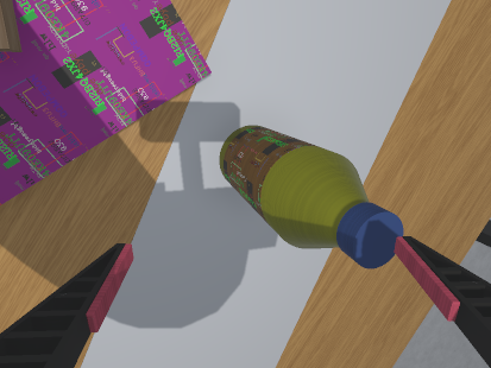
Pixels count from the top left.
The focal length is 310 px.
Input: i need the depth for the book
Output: about 8.7 inches
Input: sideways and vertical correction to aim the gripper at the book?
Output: 5.1 inches to the left; 3.3 inches up
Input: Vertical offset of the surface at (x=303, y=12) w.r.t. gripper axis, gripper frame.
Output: 4.1 inches up
